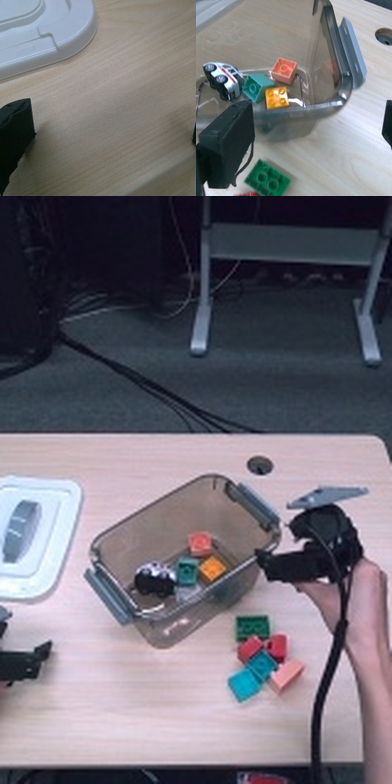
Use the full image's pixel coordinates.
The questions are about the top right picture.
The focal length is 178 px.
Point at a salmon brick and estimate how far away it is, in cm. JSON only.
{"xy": [284, 70], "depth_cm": 28.6}
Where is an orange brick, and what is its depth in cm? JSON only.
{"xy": [277, 97], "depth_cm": 25.9}
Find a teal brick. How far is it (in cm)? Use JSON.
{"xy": [258, 86], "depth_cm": 26.7}
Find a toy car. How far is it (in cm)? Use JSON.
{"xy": [223, 78], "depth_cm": 24.8}
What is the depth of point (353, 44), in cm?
18.7
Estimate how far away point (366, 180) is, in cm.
23.2
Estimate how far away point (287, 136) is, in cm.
24.5
